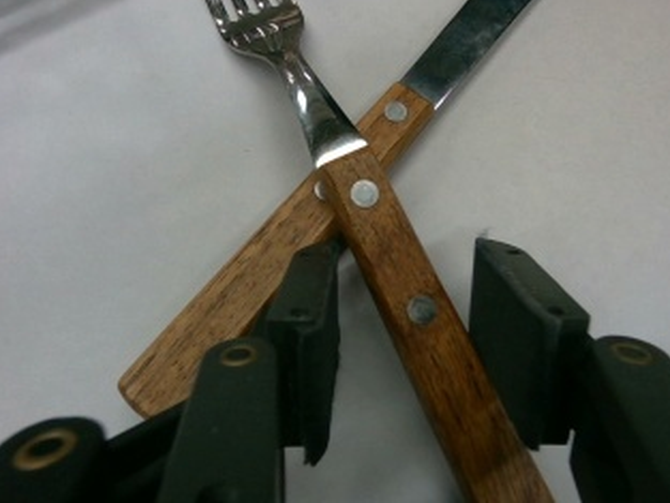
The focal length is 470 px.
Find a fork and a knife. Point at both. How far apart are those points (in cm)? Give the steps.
Fork: pixel (260, 22), depth ≈ 13.3 cm
Knife: pixel (219, 315), depth ≈ 9.9 cm
Offset in the image plane ≈ 7.9 cm
Depth offset = 13.3 - 9.9 = 3.4 cm
Straight-line distance = sqrt(offset in the image plane^2 + depth offset^2) = sqrt(7.9^2 + 3.4^2) = 8.6 cm
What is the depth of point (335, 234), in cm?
10.9
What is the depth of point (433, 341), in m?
0.084
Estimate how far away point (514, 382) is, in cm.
7.5
